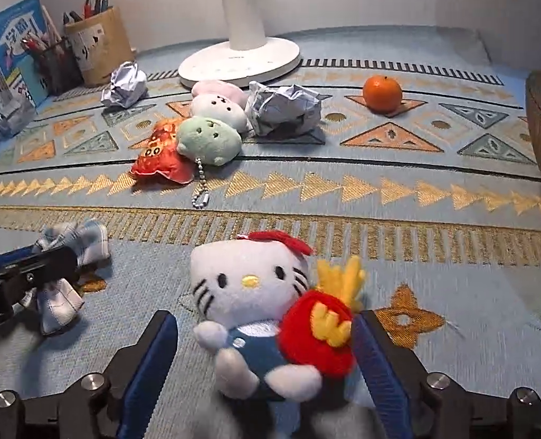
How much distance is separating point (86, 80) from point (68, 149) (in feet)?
0.70

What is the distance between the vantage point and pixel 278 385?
0.11 meters

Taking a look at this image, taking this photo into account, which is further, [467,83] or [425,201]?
[467,83]

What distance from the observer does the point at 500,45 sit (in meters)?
0.36

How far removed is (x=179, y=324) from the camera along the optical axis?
0.549 ft

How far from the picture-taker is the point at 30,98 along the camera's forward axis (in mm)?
453

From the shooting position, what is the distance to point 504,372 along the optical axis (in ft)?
0.40

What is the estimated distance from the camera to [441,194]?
20.9 cm

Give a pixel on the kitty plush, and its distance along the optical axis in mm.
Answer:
(253, 307), 131 mm

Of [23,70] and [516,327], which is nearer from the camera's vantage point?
[516,327]

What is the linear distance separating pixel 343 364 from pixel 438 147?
20.5cm

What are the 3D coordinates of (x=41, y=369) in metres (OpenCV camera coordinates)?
(-0.143, 0.093, 0.150)

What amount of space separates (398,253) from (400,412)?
127mm

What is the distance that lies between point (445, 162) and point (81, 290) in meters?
0.29

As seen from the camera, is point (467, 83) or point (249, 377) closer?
point (249, 377)

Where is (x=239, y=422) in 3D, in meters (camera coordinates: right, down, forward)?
(-0.014, 0.094, 0.129)

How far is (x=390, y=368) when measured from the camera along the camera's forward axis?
7.8 cm

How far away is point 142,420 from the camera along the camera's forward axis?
0.07 meters
